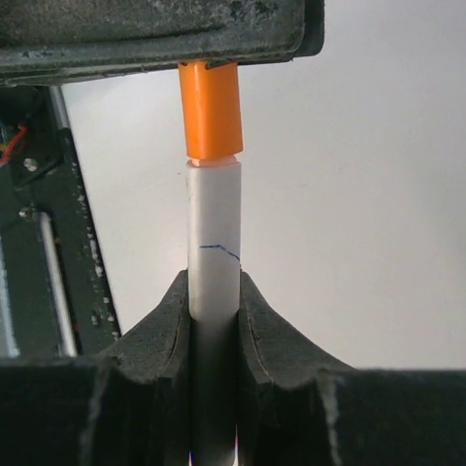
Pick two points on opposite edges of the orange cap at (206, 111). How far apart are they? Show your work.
Real size ≈ 1.3 cm
Endpoints: (184, 113), (240, 108)
Size in pixels = √((240 - 184)² + (113 - 108)²) = 56 px
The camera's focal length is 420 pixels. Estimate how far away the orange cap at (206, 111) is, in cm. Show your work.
Depth = focal length · real size / size in pixels = 420 · 1.3 / 56 = 9.8 cm
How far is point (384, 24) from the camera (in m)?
0.337
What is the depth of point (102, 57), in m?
0.077
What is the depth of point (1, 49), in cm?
7.8
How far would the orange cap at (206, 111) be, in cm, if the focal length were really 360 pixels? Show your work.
Depth = focal length · real size / size in pixels = 360 · 1.3 / 56 = 8.4 cm
